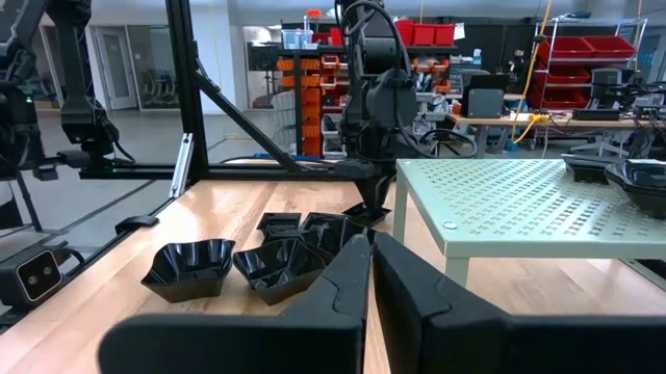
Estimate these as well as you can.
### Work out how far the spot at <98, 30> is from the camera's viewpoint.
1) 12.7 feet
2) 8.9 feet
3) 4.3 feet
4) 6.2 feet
1

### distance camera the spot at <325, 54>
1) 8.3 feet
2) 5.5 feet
1

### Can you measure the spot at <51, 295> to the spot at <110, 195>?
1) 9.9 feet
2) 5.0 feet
1

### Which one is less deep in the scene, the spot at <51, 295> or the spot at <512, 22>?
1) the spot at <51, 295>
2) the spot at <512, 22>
1

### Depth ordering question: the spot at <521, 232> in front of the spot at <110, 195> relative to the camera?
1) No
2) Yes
2

